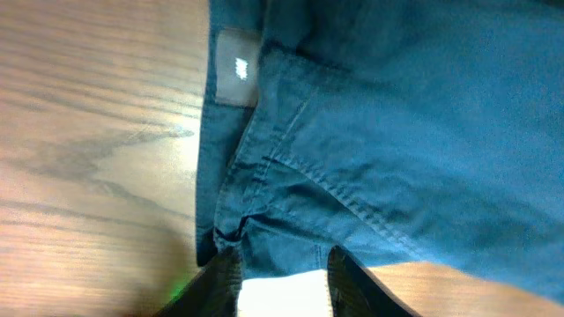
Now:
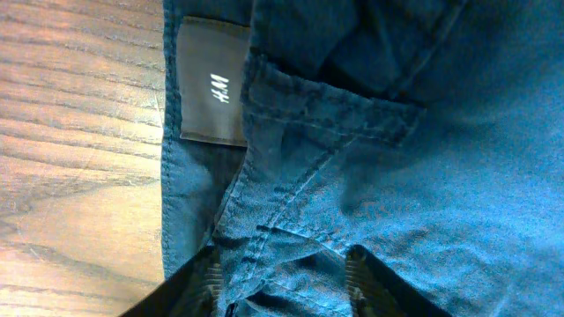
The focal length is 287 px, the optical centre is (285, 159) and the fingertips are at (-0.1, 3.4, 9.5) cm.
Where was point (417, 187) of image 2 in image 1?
[360, 127]
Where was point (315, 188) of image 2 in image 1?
[298, 128]
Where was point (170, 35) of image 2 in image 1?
[213, 37]
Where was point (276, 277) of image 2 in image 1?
[274, 201]
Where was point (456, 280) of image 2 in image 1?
[393, 198]
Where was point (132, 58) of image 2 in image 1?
[187, 50]
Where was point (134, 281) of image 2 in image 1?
[173, 213]
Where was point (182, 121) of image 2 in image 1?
[217, 91]
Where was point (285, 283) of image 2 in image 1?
[281, 205]
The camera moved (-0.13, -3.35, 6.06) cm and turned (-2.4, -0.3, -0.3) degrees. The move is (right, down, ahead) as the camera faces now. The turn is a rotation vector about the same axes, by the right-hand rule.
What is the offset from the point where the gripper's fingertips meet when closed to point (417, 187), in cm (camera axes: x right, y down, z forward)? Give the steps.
Same point in image 1: (360, 127)
Lens distortion: small
Corrected for the turn = (360, 127) rotated by (2.4, 0.3, 0.3) degrees = (362, 115)
Shift in y = 115 − 187 = -72 px
Pixels from centre = 115 − 159 = -44 px
Depth = (focal length × move down − pixels from centre × move ahead) / shift = (287 × (-3.35) − (-44) × 6.06) / (-72) = (-961.45 − (-266.64)) / (-72) = -694.81 / (-72) = 9.7 cm
Right of the camera = (x − centre x) × depth / focal length = (417 − 285) × 9.7 / 287 = 4.5 cm
Down from the camera = (y − centre y) × depth / focal length = (187 − 159) × 9.7 / 287 = 0.9 cm
From the fingertips = (right, down, depth) − fingertips = (4.5, 0.9, 9.7) − (-0.1, 3.4, 9.5) = (4.6, -2.5, 0.2) cm
Is that point where the fingertips would close? no
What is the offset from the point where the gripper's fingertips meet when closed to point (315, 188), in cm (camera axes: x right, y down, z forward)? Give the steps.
Same point in image 1: (298, 128)
Lens distortion: small
Corrected for the turn = (298, 128) rotated by (2.4, 0.3, 0.3) degrees = (300, 116)
Shift in y = 116 − 188 = -72 px
Pixels from centre = 116 − 159 = -43 px
Depth = (focal length × move down − pixels from centre × move ahead) / shift = (287 × (-3.35) − (-43) × 6.06) / (-72) = (-961.45 − (-260.58)) / (-72) = -700.87 / (-72) = 9.7 cm
Right of the camera = (x − centre x) × depth / focal length = (315 − 285) × 9.7 / 287 = 1.0 cm
Down from the camera = (y − centre y) × depth / focal length = (188 − 159) × 9.7 / 287 = 1.0 cm
From the fingertips = (right, down, depth) − fingertips = (1.0, 1.0, 9.7) − (-0.1, 3.4, 9.5) = (1.1, -2.4, 0.2) cm
Is that point where the fingertips would close? no
